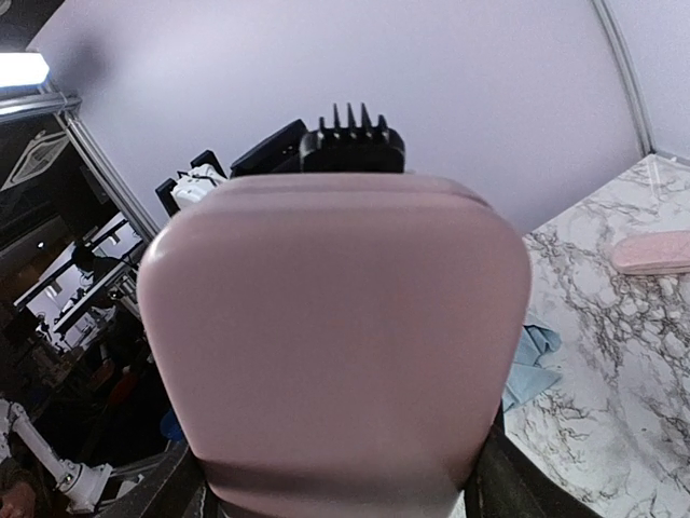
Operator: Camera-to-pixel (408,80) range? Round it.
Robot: approximately 60 centimeters
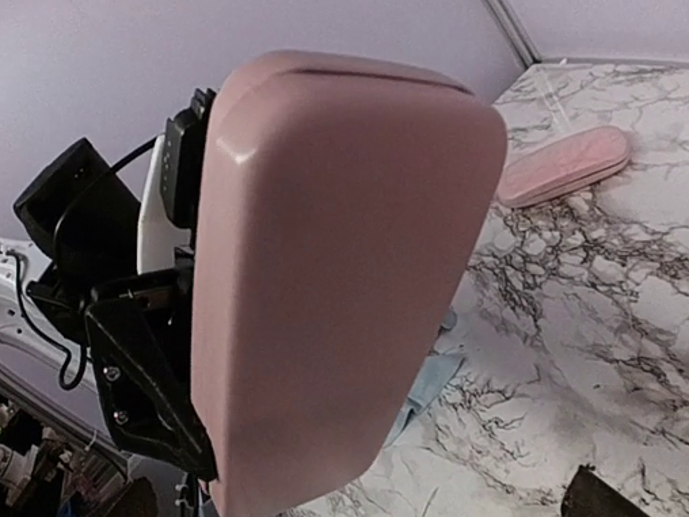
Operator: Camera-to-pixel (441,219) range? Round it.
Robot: approximately 11 centimeters
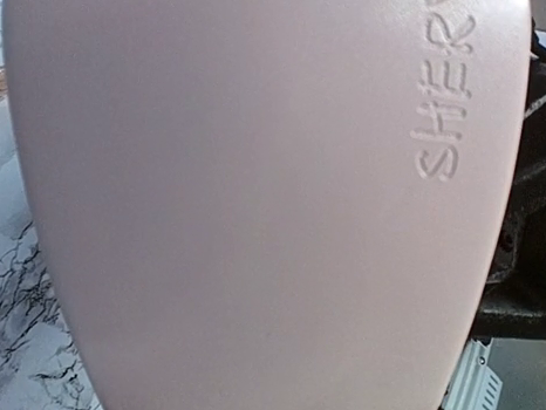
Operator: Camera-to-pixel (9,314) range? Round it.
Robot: approximately 23 centimeters
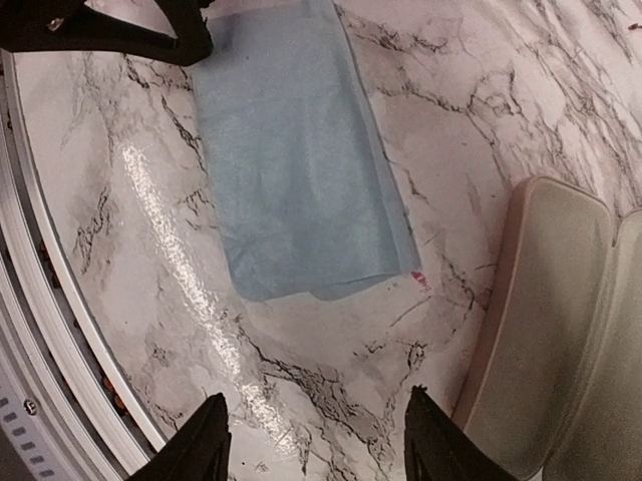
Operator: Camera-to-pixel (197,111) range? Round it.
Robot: approximately 14 centimeters
